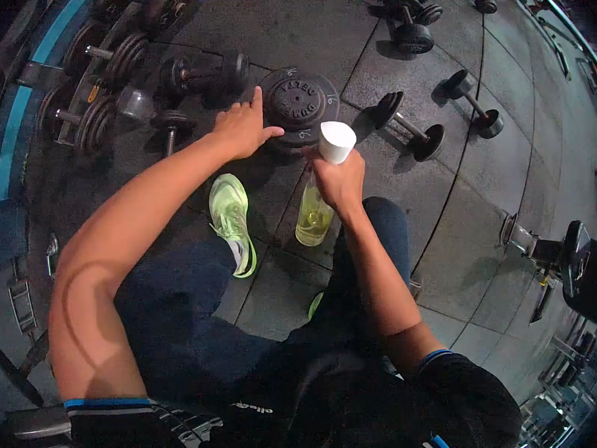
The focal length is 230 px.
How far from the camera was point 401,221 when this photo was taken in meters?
0.711

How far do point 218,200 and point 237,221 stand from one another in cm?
8.5

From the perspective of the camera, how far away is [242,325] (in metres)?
0.735

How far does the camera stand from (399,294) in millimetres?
341

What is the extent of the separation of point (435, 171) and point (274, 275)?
25.71 inches

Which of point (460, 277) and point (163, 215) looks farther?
point (460, 277)

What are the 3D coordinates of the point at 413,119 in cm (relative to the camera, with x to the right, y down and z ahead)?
(38.9, -35.5, 65.2)

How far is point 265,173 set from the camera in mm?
660

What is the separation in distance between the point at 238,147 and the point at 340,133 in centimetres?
14.9

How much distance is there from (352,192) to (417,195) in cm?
49.2

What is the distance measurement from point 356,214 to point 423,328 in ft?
0.720

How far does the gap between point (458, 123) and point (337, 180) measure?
0.725 metres

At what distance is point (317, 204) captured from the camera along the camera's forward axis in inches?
17.40

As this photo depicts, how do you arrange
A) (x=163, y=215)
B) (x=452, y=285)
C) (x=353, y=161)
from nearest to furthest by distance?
1. (x=163, y=215)
2. (x=353, y=161)
3. (x=452, y=285)

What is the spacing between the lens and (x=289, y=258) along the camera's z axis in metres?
0.705

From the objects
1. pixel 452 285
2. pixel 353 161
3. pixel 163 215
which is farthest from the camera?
pixel 452 285

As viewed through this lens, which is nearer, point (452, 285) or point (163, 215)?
point (163, 215)

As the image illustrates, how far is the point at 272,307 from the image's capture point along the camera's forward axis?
2.363 ft

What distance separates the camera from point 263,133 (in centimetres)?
37.0

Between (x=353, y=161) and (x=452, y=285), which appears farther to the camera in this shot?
(x=452, y=285)

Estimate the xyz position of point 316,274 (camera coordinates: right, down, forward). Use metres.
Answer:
(0.057, 0.156, 0.697)

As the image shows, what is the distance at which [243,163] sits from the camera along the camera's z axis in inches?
26.05

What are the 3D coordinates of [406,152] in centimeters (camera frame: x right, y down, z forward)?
(35.5, -23.5, 67.4)
